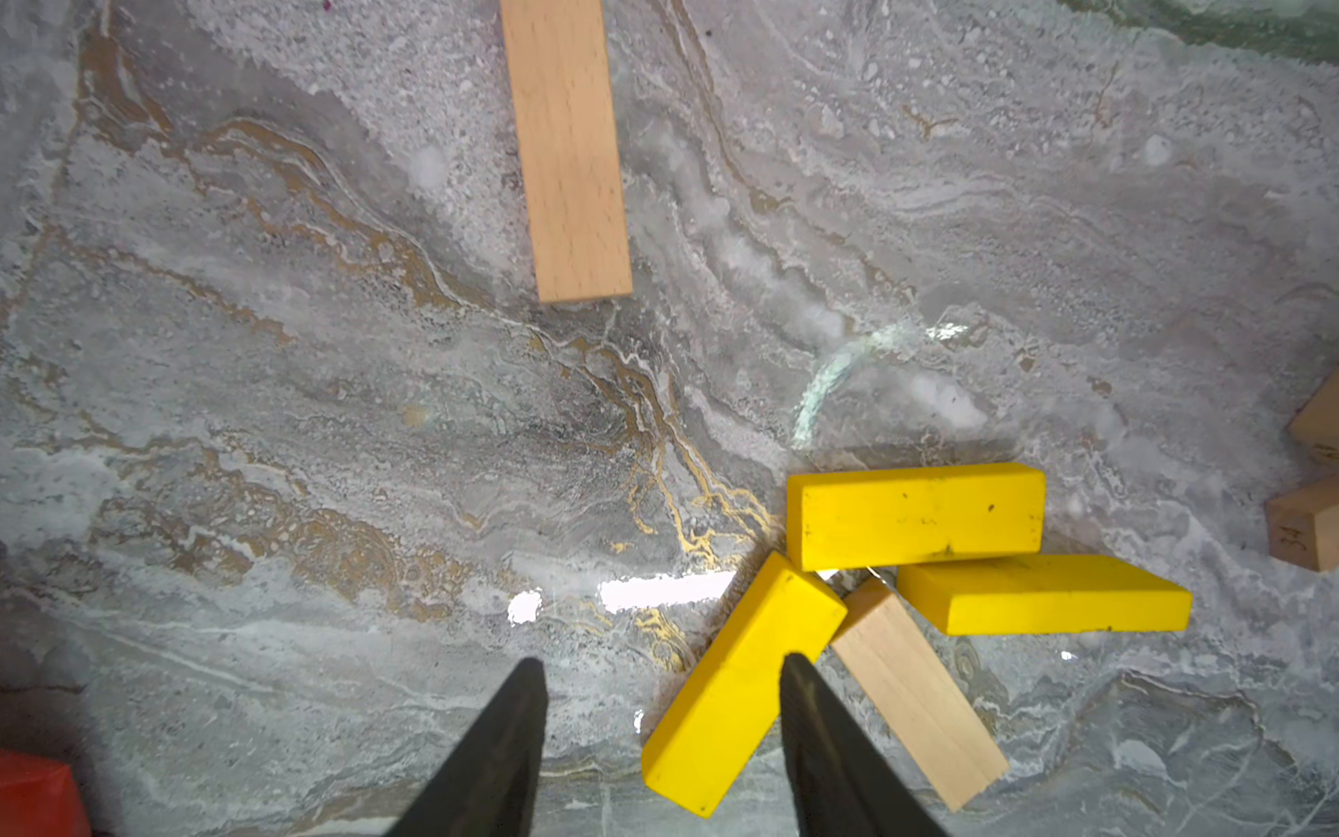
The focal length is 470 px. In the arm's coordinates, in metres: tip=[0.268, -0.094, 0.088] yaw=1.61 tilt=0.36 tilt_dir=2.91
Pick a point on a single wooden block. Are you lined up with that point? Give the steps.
Single wooden block: at (569, 145)
Going straight down, the gripper lands at: (643, 532)
Gap right in the image ~ -0.021 m
Gap up in the image ~ 0.119 m
Image right, in the arm's axes = (cos(yaw), sin(yaw)) = (cos(1.61), sin(1.61)) = (-0.039, 0.999)
Image up, in the arm's axes = (-sin(yaw), cos(yaw)) = (-0.999, -0.039)
Move = gap right * image right + gap up * image up = -0.021 * (-0.039, 0.999) + 0.119 * (-0.999, -0.039) = (-0.118, -0.026) m
Goal = tip + move = (0.268, -0.094) + (-0.118, -0.026) = (0.150, -0.120) m
Length of the move = sqrt((-0.118)**2 + (-0.026)**2) = 0.121 m
Lined up (within 0.02 m)? 0.121 >= 0.02, so no
